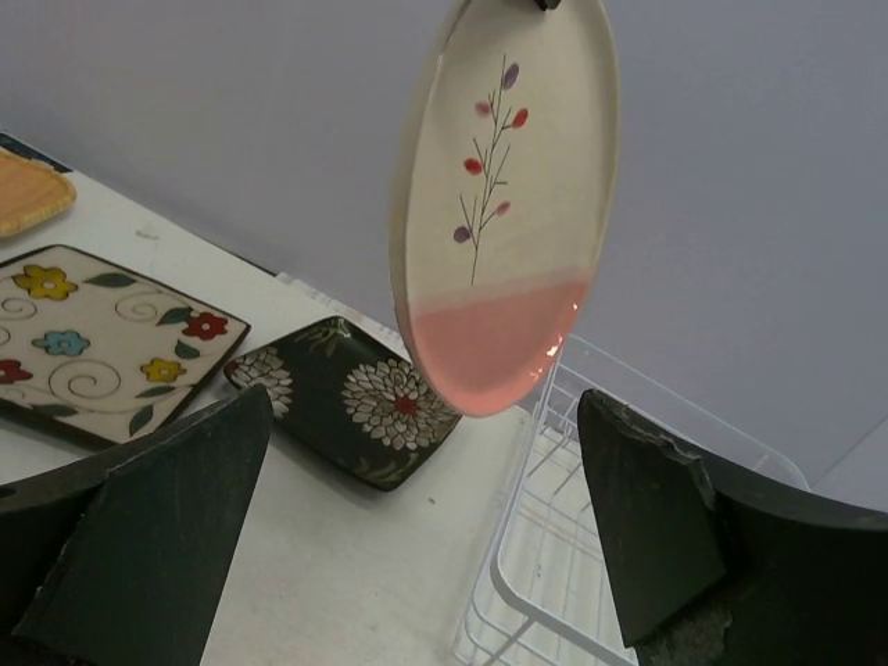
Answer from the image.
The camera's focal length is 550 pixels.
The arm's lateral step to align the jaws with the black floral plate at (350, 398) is 3.6 in to the left.
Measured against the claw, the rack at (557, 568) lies right.
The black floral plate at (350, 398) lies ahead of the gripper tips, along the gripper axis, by 8.6 in.
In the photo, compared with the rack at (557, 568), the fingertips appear higher.
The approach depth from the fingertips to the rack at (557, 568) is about 2.7 in.
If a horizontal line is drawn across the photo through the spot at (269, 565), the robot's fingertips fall above it.
